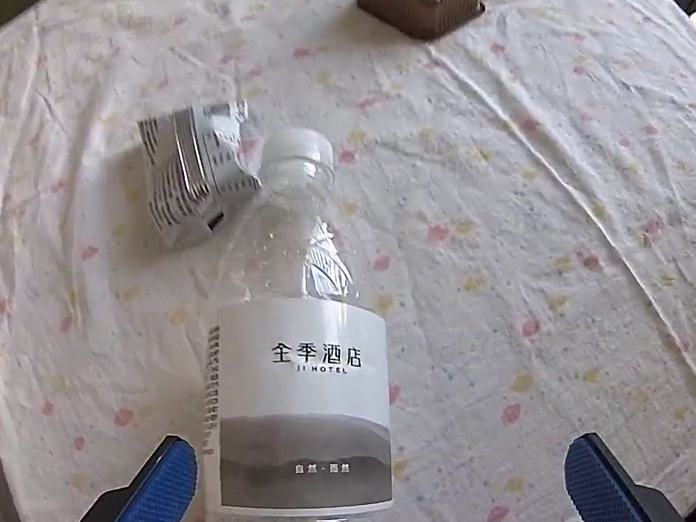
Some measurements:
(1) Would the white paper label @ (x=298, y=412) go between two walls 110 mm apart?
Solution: yes
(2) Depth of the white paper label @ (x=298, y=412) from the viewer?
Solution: I'd estimate 13.1 cm.
